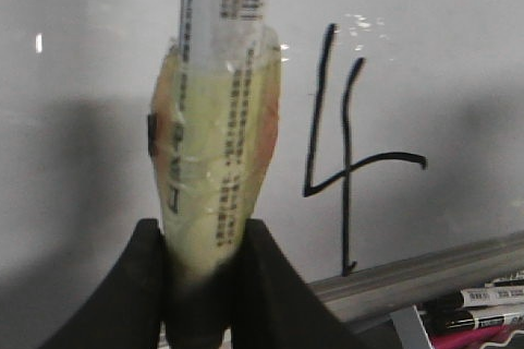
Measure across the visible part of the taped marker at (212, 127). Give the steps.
Physical size ≈ 2.4 cm
Endpoints: (147, 123), (276, 132)
Size in pixels = sqrt((276 - 147)^2 + (132 - 123)^2) = 129 px
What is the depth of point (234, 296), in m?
0.101
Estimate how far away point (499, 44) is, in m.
0.213
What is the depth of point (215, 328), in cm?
10.3
